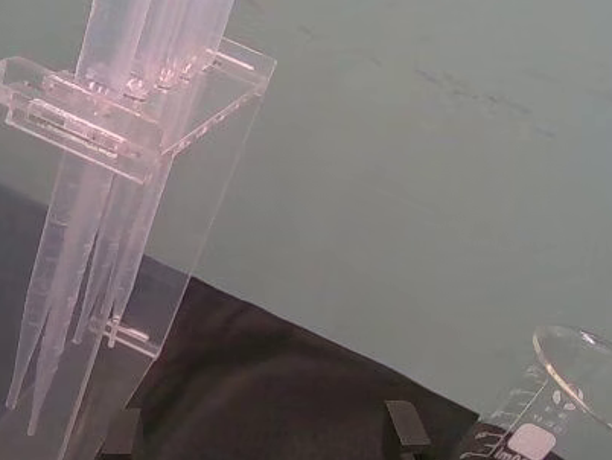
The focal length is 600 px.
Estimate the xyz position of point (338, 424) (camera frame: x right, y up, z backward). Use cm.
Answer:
(1.9, -11.8, -37.0)

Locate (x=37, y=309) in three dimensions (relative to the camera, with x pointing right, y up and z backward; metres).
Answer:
(-0.079, -0.024, -0.170)

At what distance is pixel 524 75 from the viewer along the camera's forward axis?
0.688 m

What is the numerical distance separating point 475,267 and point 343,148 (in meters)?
0.228

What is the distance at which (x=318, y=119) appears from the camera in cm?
75.4

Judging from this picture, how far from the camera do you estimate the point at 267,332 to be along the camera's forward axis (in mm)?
421

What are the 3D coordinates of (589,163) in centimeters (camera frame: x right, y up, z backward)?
(31.9, 7.5, -71.3)

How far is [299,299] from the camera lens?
873 millimetres

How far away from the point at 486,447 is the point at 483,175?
437mm

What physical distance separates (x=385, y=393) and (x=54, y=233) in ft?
0.991

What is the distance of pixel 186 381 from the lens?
35.0 centimetres

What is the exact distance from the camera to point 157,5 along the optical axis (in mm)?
155

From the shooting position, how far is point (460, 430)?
0.415 metres

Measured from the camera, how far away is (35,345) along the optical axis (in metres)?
0.177

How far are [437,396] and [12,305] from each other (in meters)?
0.335

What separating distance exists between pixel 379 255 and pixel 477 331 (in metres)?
0.167

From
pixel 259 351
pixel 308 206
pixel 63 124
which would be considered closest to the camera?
pixel 63 124

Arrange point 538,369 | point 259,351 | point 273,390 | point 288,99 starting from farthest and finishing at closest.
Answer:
point 288,99, point 259,351, point 273,390, point 538,369

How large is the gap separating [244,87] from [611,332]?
695 millimetres

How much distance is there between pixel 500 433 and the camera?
0.359 meters

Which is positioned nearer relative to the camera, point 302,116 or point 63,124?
point 63,124

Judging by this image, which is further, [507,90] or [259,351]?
[507,90]

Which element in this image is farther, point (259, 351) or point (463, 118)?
point (463, 118)
